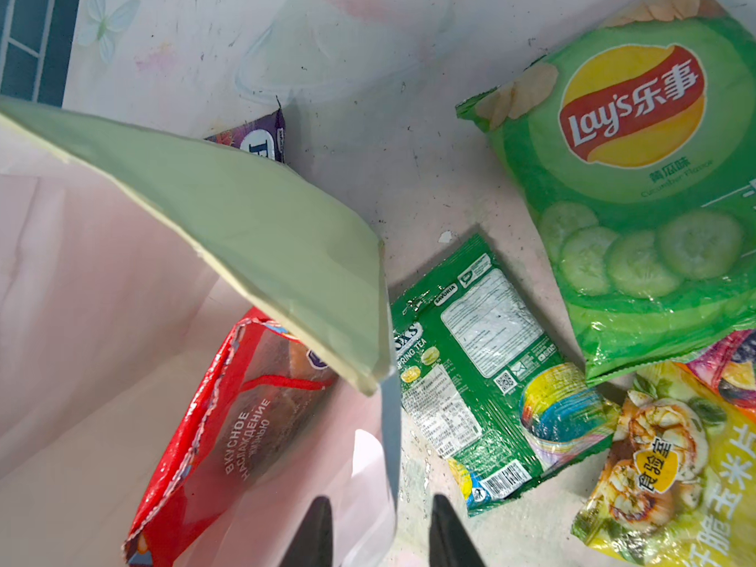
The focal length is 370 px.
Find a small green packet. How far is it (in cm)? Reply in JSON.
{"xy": [499, 402], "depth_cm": 27.6}
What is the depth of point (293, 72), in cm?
39.3
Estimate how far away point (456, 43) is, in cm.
33.1
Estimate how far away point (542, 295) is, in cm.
29.8
